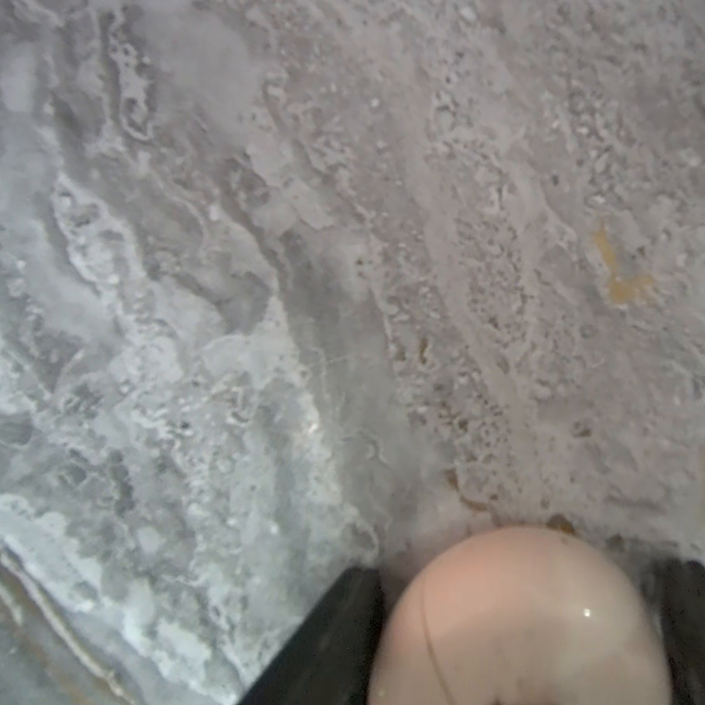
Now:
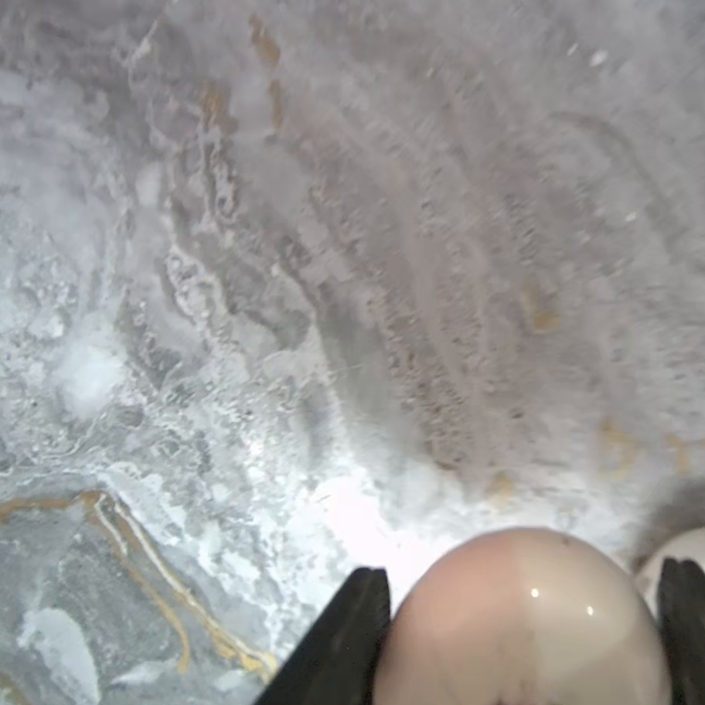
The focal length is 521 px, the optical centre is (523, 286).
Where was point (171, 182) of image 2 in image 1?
[51, 74]
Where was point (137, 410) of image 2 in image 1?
[24, 420]
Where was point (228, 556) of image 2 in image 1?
[165, 628]
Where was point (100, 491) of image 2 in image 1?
out of view
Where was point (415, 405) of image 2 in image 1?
[430, 416]
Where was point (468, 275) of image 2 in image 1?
[509, 219]
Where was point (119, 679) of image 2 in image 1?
out of view
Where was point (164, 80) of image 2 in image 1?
out of view
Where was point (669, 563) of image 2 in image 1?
on the gripper
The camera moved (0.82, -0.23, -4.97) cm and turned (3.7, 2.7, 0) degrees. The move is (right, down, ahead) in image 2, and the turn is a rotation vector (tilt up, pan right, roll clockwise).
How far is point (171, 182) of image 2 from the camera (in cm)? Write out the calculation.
Match in image 1: (51, 74)
Lens distortion: small, but non-square pixels can throw off triangulation
Estimated depth ≈ 13.4 cm
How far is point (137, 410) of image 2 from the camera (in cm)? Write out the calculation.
Match in image 1: (24, 420)
Lens distortion: small, but non-square pixels can throw off triangulation
Estimated depth ≈ 13.5 cm
